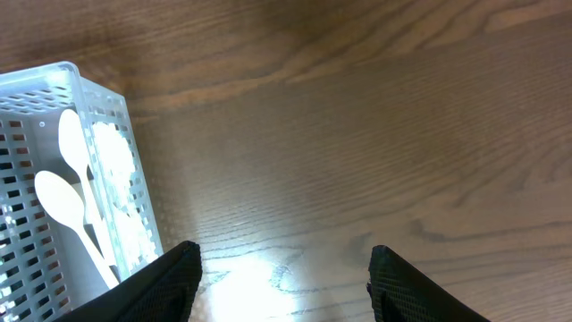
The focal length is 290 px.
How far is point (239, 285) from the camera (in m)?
0.32
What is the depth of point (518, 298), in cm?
33.3
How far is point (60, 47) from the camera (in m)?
0.30
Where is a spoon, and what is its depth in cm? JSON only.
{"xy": [70, 133], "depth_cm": 29.6}
